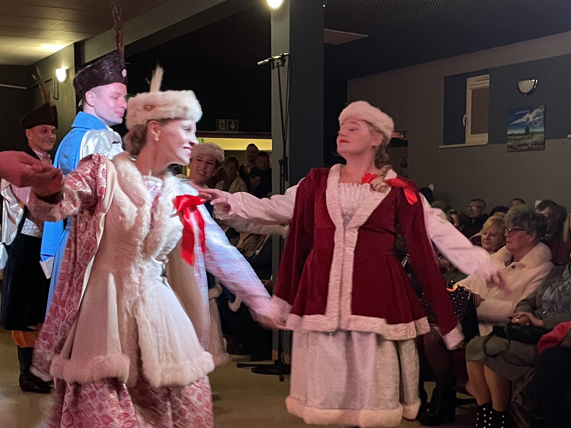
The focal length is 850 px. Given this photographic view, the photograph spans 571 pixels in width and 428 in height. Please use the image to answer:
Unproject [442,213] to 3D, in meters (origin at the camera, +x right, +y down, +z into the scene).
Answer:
(0.70, 0.00, 3.81)

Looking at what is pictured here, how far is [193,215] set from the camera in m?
2.47

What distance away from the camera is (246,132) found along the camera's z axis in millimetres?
11690

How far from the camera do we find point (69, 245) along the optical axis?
2296mm

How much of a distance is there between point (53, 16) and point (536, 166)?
5377mm

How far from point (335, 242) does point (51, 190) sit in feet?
4.83

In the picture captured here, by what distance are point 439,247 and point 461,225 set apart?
4.70 metres

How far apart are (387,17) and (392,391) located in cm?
597

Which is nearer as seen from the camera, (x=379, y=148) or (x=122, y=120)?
(x=379, y=148)

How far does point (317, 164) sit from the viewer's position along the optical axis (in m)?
5.83

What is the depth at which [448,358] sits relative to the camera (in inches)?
170

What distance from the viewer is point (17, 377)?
544 cm

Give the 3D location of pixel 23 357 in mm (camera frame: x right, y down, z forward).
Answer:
(-1595, 876, 5077)

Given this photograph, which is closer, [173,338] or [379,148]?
[173,338]

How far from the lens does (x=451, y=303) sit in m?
3.57

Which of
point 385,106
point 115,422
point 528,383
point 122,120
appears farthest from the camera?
point 385,106

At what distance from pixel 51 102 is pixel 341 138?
2079mm

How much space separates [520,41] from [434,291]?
7.15 meters

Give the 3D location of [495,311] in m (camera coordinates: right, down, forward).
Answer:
(1.01, 0.47, 4.09)

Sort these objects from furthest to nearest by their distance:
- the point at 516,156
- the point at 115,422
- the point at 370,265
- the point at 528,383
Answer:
the point at 516,156, the point at 528,383, the point at 370,265, the point at 115,422

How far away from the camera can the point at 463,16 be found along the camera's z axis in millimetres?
8506

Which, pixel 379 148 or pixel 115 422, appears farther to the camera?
pixel 379 148

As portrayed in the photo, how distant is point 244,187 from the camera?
7899 millimetres
